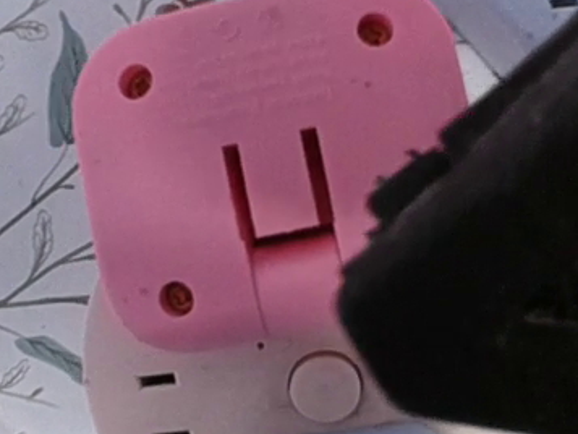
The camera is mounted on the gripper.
Prompt: Say the depth of the pink adapter at (261, 157).
Response: The pink adapter at (261, 157) appears at a camera distance of 3.3 inches.

Prompt: What is the depth value of the round socket at (140, 400)?
Response: Relative to the camera, the round socket at (140, 400) sits at a depth of 4.1 inches.

Prompt: Estimate how far from the lens the spot at (127, 302) is.
Response: Looking through the camera, the spot at (127, 302) is about 3.4 inches away.

Prompt: hey which is further back, the spot at (7, 42) or the spot at (140, 76)
Response: Comparing how far the spot at (7, 42) and the spot at (140, 76) are from the camera, the farther is the spot at (7, 42).

Prompt: Guess how far the spot at (253, 188) is from the lens.
Response: Looking through the camera, the spot at (253, 188) is about 3.4 inches away.

